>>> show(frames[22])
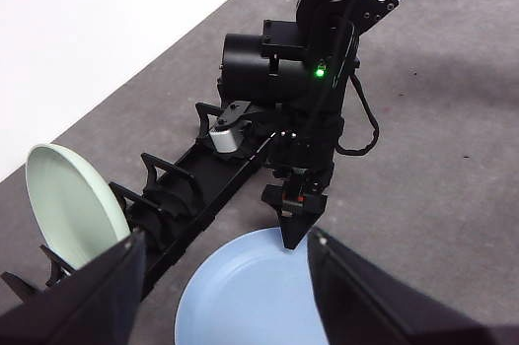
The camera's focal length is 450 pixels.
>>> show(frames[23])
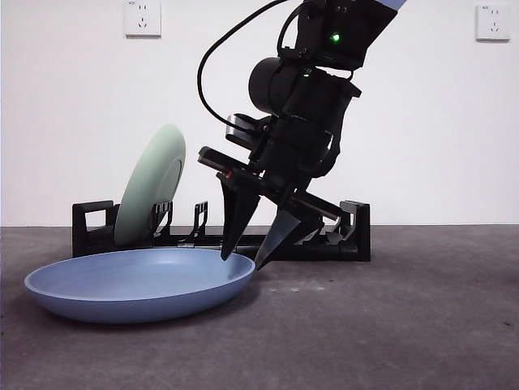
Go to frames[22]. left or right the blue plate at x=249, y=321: right
